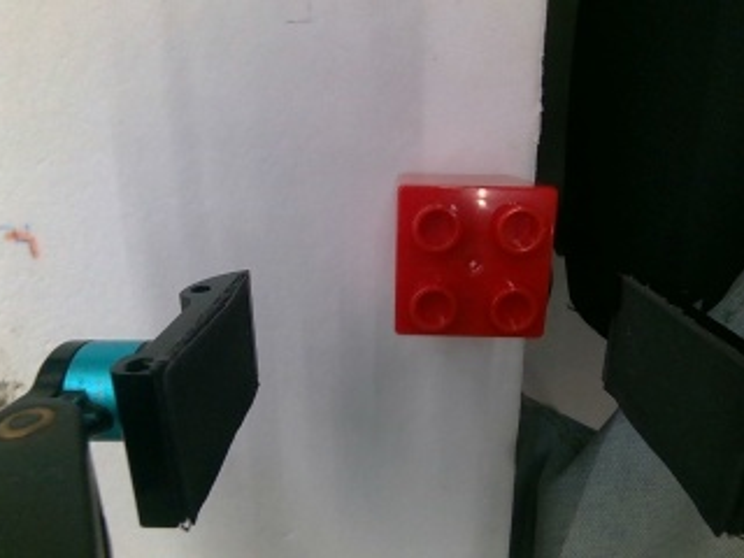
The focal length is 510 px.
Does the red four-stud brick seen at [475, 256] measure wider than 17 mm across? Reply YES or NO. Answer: YES
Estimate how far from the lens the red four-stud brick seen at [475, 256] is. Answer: 0.101 m
